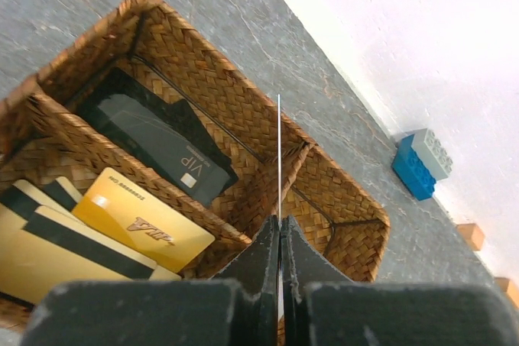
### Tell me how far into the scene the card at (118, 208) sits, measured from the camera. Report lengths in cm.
21.9 cm

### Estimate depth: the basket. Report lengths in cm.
21.7 cm

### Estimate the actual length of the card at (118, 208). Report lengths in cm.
8.4 cm

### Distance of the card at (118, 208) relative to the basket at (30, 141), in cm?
7.3 cm

